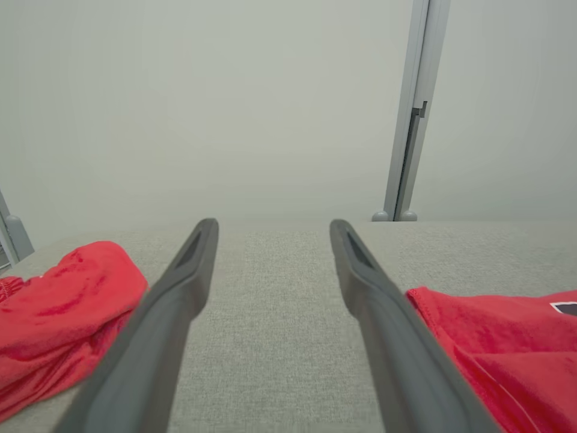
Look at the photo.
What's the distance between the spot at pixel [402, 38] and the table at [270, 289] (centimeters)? 55.3
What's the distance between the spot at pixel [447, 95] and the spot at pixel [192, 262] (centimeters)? 69.4
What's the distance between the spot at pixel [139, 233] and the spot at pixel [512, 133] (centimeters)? 78.0
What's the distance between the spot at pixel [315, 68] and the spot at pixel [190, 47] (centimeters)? 25.4
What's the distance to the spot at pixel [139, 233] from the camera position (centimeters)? 43.6
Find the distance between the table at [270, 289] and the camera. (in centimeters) 29.7
